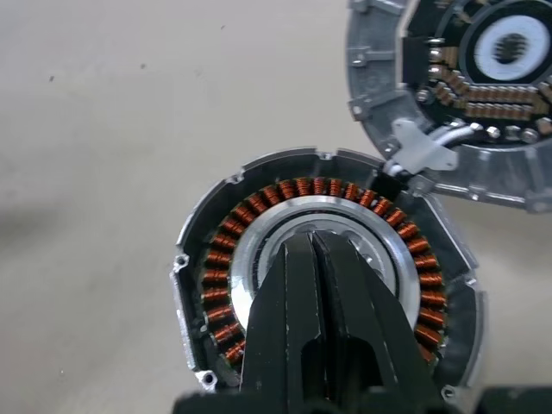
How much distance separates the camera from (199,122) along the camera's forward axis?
0.167 metres

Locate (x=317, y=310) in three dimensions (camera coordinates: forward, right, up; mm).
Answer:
(65, 9, -20)

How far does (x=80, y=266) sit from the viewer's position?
5.08 inches

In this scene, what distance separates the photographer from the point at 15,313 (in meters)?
0.120

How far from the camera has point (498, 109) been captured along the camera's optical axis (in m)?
0.097

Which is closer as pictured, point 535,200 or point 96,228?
point 535,200

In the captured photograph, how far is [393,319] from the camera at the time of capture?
0.064m

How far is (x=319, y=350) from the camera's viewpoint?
0.201 ft

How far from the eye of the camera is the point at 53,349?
0.114m

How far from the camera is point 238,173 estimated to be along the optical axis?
0.381ft

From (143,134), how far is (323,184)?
0.094 meters

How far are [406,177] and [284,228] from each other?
45mm

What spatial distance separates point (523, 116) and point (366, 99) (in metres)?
0.045

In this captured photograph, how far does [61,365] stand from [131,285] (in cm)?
3.3

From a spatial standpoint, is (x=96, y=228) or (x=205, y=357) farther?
(x=96, y=228)

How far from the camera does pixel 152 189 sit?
0.481 feet

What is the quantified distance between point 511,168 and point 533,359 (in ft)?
0.221

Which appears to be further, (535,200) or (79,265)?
(79,265)

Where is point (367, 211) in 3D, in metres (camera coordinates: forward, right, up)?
(0.115, 0.032, -0.001)

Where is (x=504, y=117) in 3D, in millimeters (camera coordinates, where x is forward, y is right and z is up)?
(97, 67, 26)

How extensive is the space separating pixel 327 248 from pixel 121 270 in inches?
3.38
